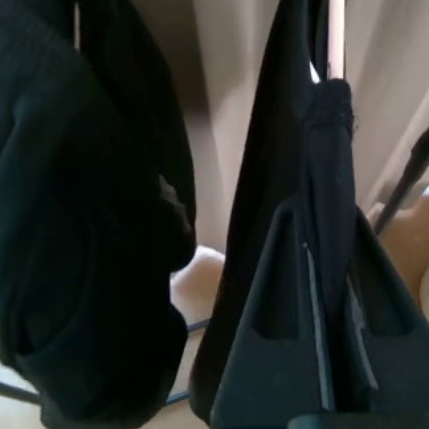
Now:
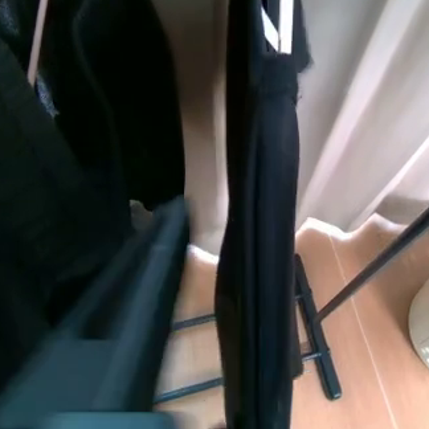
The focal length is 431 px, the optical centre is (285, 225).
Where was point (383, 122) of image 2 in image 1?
[368, 110]
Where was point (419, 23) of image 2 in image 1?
[384, 17]
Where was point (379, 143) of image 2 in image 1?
[368, 130]
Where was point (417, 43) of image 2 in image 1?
[386, 35]
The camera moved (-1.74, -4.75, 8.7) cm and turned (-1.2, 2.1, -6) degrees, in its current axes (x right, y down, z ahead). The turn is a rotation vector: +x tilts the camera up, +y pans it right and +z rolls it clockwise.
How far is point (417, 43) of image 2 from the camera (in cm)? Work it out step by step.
In image 1: (386, 35)
Lens distortion: small
With the camera's turn undone = (386, 35) rotated by (1.2, -2.1, 6) degrees = (390, 37)
Shift in x = 390 - 417 = -27 px
Pixels from centre = 390 - 285 = 105 px
Depth = (focal length * move right - pixels from centre * move ahead) / shift = (431 * (-1.74) - 105 * 8.7) / (-27) = (-749.94 - 913.5) / (-27) = -1663.44 / (-27) = 61.6 cm
